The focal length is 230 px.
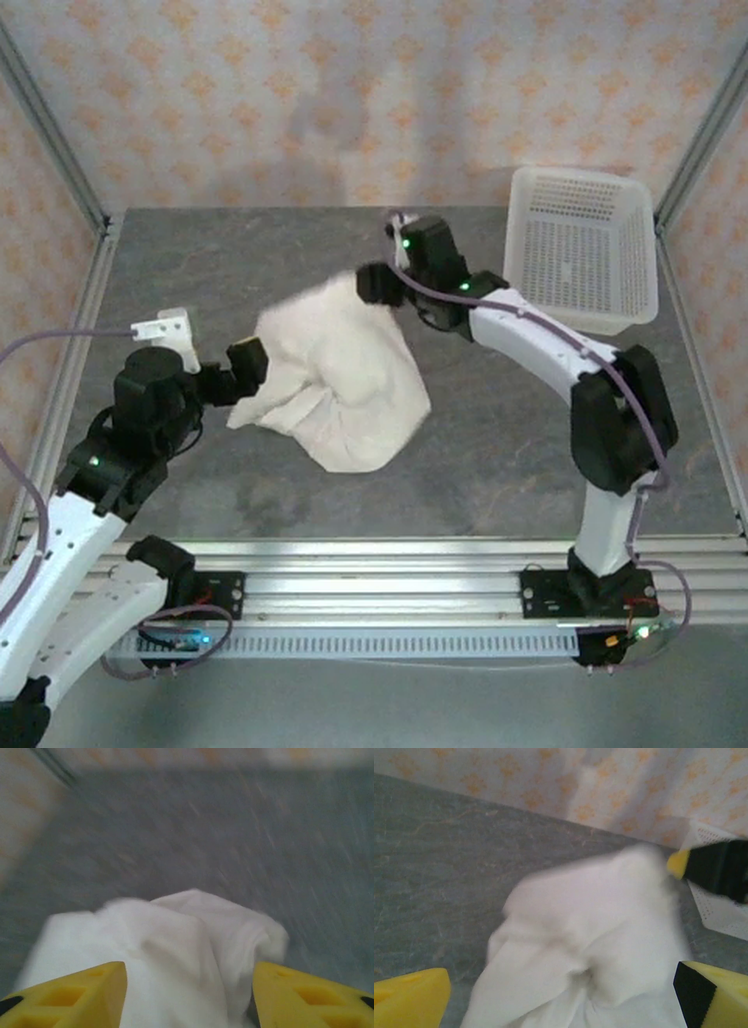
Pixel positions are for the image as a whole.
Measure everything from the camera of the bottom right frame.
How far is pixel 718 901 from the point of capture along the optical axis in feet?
1.751

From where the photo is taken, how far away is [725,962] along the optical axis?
0.491 m

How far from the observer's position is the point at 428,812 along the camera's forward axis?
0.480 meters

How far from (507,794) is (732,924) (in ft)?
2.047

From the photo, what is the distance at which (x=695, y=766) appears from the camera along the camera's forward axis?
542 mm

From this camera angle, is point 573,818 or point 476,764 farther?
point 573,818

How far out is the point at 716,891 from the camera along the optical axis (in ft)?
0.776

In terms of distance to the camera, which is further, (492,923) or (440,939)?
(492,923)

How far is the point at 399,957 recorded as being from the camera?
11.82 inches

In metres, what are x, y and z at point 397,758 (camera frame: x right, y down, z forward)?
(-0.342, -0.277, 0.486)

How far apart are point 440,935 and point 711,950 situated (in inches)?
21.30

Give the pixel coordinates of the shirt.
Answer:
(596,934)

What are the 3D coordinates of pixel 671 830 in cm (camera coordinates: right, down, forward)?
(33.9, -17.6, 68.5)

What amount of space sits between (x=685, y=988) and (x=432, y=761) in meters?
0.607

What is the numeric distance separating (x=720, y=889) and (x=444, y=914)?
36.8cm

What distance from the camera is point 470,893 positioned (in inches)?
15.53

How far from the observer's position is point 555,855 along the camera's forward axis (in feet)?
1.729

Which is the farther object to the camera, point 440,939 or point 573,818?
point 573,818
